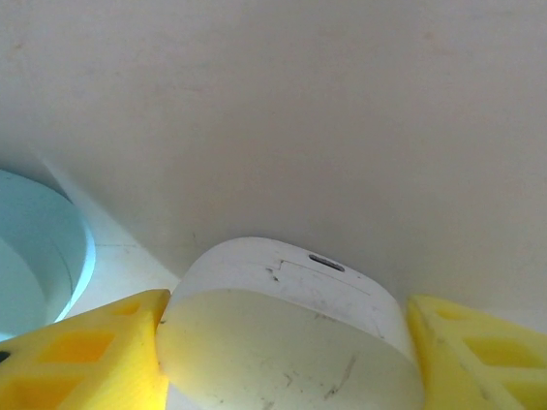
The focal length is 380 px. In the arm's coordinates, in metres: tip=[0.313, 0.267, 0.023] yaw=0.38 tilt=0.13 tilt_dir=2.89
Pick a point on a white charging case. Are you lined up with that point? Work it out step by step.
White charging case: pixel (271, 325)
Spot straight below the gripper: (291, 313)
Gap right in the picture: about -0.002 m
Gap up in the picture: about 0.013 m, after correcting for the viewing angle (in raw pixels, the point is below the landing spot)
Picture right, in the arm's axes = (cos(yaw), sin(yaw)) = (cos(0.38), sin(0.38)) = (0.929, 0.371)
Picture up, in the arm's axes = (-sin(yaw), cos(yaw)) = (-0.371, 0.929)
Move = gap right * picture right + gap up * picture up = -0.002 * (0.929, 0.371) + 0.013 * (-0.371, 0.929) = (-0.007, 0.011) m
Goal = tip + move = (0.313, 0.267) + (-0.007, 0.011) = (0.306, 0.278) m
Distance to move = sqrt((-0.007)^2 + 0.011^2) = 0.013 m
Lined up (within 0.02 m)? 0.013 < 0.02, so yes
